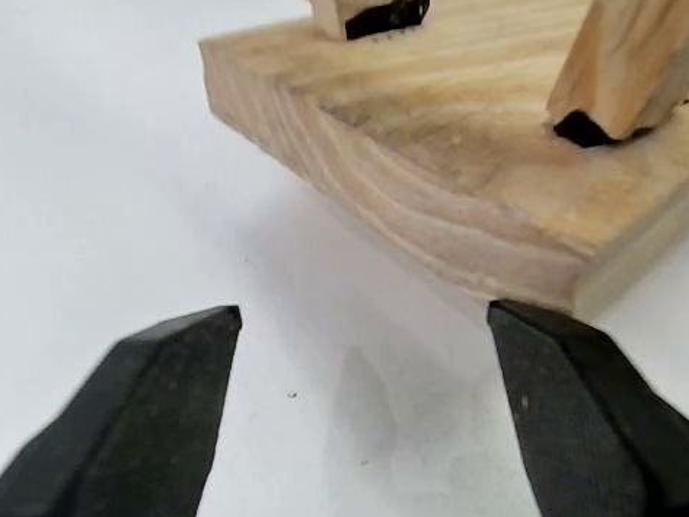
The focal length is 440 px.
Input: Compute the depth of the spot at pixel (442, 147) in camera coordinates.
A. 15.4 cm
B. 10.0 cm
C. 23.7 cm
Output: B
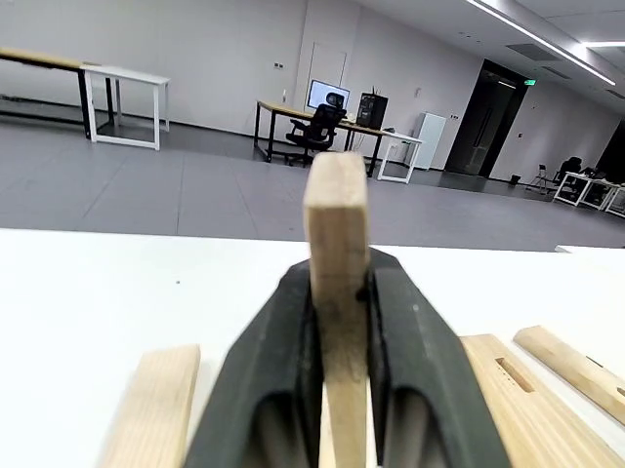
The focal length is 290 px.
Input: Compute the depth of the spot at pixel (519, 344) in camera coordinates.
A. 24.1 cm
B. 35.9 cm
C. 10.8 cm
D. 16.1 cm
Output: B
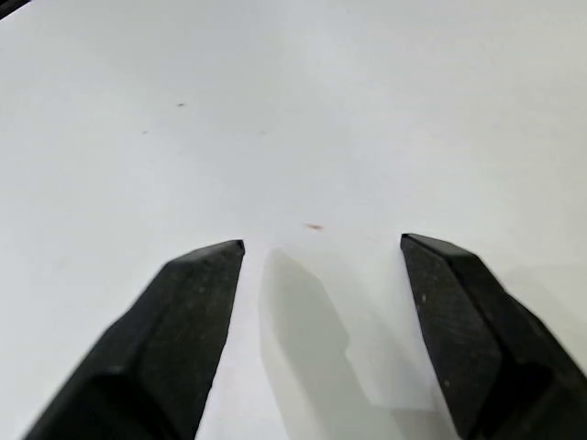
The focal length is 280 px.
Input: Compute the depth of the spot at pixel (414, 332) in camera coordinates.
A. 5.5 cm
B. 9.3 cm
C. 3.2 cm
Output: B
